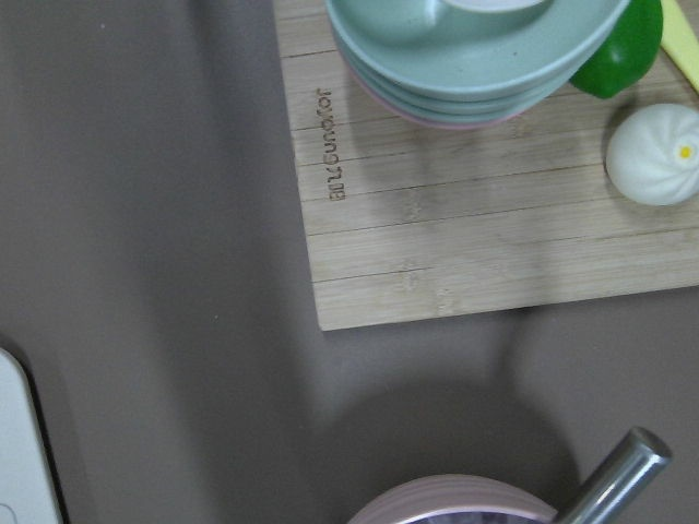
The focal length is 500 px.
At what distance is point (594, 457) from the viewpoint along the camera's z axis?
35.3cm

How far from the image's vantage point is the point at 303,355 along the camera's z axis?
348 mm

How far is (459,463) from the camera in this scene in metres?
0.356

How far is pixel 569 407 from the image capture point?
13.77 inches

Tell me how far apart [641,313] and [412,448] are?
18.1 cm

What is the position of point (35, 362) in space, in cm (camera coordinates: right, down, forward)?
(-22.1, 7.2, 35.3)

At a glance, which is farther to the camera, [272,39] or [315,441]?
[315,441]

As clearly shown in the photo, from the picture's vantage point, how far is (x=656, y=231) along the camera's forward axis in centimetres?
32.4

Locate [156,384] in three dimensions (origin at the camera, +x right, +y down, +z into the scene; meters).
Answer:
(-0.135, 0.087, 0.352)

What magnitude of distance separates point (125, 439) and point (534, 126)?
35.0cm

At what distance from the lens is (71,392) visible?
1.163ft

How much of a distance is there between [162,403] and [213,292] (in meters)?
0.088

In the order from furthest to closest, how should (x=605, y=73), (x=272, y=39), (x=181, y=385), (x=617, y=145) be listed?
(x=181, y=385) > (x=272, y=39) > (x=617, y=145) > (x=605, y=73)

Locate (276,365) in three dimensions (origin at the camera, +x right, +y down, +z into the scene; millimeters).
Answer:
(-51, 72, 349)

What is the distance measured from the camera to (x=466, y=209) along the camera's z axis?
32.4cm

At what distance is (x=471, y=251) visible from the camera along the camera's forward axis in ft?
1.073

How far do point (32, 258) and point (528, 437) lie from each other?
14.33 inches

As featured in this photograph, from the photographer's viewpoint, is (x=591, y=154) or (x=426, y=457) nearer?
(x=591, y=154)

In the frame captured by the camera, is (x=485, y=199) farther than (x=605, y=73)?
Yes

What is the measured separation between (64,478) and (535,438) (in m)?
0.336

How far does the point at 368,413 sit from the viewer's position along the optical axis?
352mm

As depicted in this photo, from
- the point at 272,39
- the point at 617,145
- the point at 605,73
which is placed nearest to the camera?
the point at 605,73

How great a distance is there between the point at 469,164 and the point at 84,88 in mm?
256
